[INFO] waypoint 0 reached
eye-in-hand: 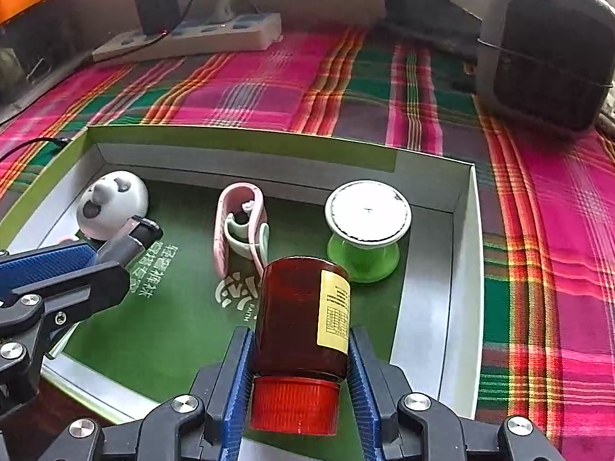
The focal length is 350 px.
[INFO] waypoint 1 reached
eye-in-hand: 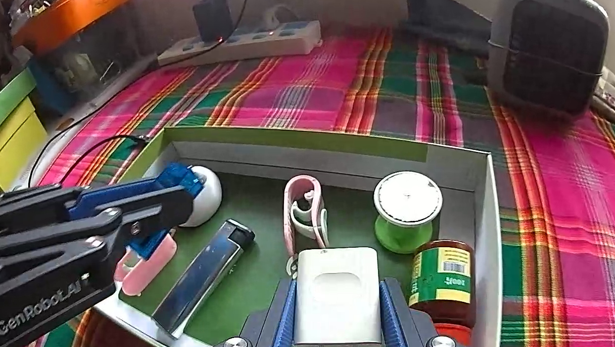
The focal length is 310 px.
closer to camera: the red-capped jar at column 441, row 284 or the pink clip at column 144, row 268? red-capped jar
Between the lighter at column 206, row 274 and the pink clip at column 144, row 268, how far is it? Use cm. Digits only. 4.5
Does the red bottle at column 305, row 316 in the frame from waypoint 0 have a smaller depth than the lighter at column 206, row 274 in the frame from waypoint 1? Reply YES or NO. YES
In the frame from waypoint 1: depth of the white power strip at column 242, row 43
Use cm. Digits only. 35.2
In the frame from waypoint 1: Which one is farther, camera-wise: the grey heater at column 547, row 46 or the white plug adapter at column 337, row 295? grey heater
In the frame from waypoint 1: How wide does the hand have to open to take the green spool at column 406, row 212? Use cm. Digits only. 3.1
